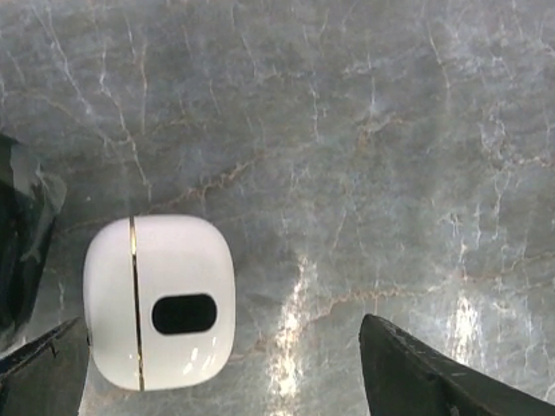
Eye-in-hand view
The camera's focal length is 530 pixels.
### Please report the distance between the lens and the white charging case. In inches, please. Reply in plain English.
Roughly 5.8 inches.

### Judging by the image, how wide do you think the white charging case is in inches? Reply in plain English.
1.7 inches, roughly.

